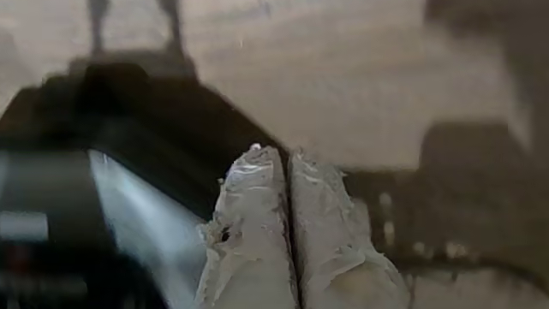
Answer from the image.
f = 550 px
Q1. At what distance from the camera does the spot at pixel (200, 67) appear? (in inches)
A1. about 27.2 in

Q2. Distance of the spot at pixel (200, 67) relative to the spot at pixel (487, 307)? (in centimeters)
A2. about 53.5 cm

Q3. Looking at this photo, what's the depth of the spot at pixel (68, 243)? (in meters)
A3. about 0.516 m

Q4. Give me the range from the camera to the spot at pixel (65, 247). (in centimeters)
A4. about 51.8 cm

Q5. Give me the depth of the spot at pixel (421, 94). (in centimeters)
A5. about 67.0 cm

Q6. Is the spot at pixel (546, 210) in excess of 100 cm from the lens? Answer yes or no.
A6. no

